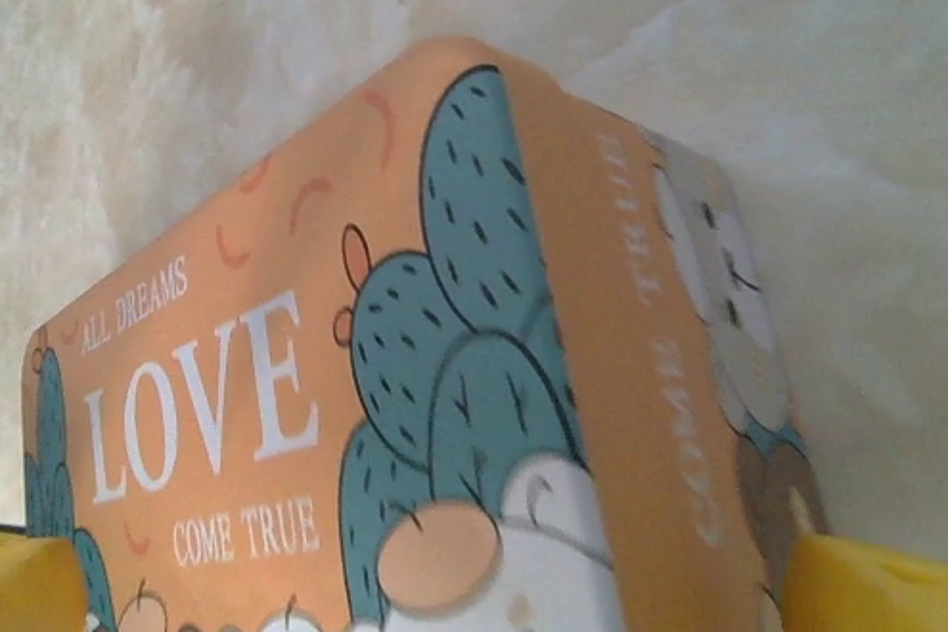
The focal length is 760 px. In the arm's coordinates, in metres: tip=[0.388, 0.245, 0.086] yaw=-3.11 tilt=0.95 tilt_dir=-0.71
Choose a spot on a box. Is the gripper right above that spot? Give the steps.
Box: at (418, 447)
Where the gripper would land: (434, 576)
Error right in the image ≈ -0.002 m
Error up in the image ≈ 0.016 m
Image right, in the arm's axes = (cos(yaw), sin(yaw)) = (cos(-3.11), sin(-3.11)) = (-1.000, -0.032)
Image up, in the arm's axes = (-sin(yaw), cos(yaw)) = (0.032, -1.000)
Move = error right · image right + error up · image up = -0.002 · (-1.000, -0.032) + 0.016 · (0.032, -1.000) = (0.003, -0.016) m
Goal = tip + move = (0.388, 0.245) + (0.003, -0.016) = (0.391, 0.229) m
Length of the move = √(0.003² + (-0.016)²) = 0.016 m
Lined up (within 0.02 m)? 0.016 < 0.02, so yes
